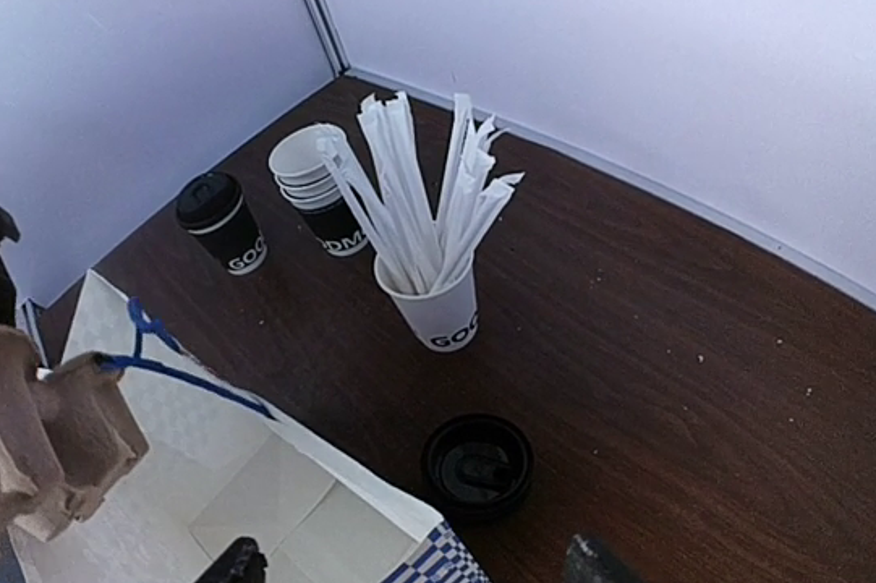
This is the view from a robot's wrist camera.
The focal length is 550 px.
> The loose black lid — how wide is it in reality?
3.5 inches.
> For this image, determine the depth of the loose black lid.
16.9 inches.
